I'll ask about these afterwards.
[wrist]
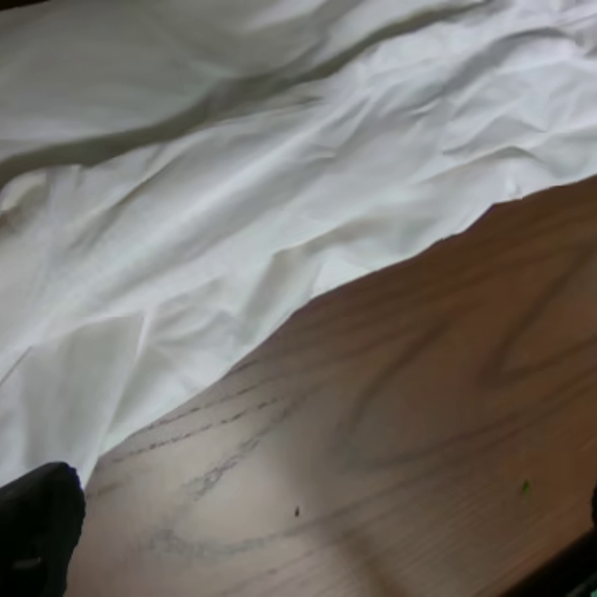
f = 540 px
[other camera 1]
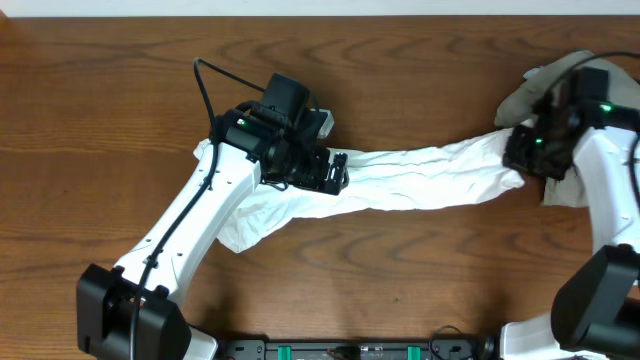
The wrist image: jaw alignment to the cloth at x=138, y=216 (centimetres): 6.9 left, then 1.6 up
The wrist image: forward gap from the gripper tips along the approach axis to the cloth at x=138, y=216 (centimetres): 10.9
